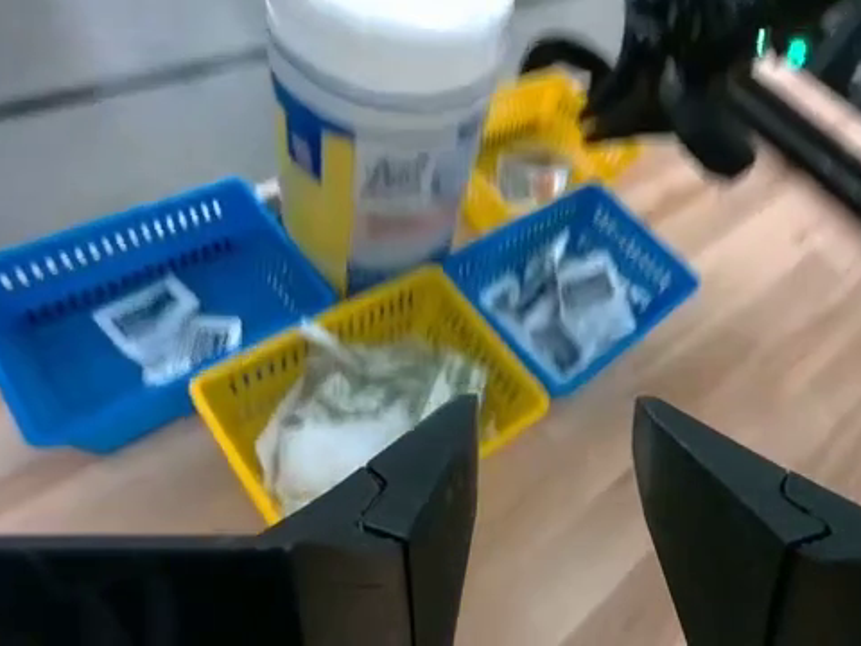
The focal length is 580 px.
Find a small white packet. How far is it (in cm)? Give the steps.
Pixel: (144, 320)
Edge pixels: (117, 347), (181, 284)
Span in pixels = sqrt((181 - 117)^2 + (347 - 284)^2) = 90 px
Actual span ≈ 5.1 cm
Distance = focal length * actual span / span in pixels = 580 * 5.1 / 90 = 32.9 cm
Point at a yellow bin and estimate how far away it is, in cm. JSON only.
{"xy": [415, 305], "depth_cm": 36.4}
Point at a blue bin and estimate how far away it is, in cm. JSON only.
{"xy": [207, 235], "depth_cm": 36.6}
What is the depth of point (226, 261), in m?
0.381
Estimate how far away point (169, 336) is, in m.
0.343
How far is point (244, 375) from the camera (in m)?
0.301
